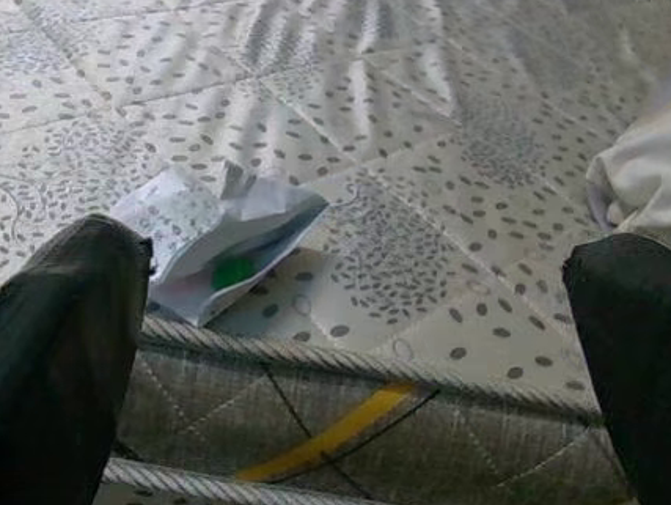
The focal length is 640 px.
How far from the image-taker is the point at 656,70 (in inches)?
22.77

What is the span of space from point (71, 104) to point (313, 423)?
0.712ft

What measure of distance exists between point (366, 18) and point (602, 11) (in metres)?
0.299

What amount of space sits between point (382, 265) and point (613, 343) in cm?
22.1

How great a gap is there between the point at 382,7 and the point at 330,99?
17.1 cm

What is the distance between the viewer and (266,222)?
258 mm

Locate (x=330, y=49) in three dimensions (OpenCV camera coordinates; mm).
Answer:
(-4, -145, 455)

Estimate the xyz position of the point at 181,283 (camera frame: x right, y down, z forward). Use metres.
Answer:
(-0.061, 0.013, 0.254)

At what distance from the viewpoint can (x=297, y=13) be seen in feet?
1.593

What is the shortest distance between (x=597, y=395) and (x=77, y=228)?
79 mm

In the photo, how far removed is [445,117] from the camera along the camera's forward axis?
0.424 meters

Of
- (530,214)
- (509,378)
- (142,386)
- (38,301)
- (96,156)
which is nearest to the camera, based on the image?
(38,301)

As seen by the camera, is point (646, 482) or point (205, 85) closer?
point (646, 482)

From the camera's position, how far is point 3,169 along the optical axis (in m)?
0.298

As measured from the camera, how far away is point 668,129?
35.6cm

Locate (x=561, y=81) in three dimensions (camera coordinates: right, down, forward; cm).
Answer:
(17.9, -13.6, 50.9)

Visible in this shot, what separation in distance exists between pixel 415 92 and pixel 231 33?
13.4 centimetres

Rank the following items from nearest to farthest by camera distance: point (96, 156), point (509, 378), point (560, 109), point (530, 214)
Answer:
point (509, 378) < point (96, 156) < point (530, 214) < point (560, 109)

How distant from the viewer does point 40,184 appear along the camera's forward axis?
295mm

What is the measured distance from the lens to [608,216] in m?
0.379

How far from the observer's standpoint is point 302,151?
35.9 centimetres

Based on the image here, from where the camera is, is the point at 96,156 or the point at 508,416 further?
the point at 96,156

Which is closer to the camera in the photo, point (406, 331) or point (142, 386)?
point (142, 386)
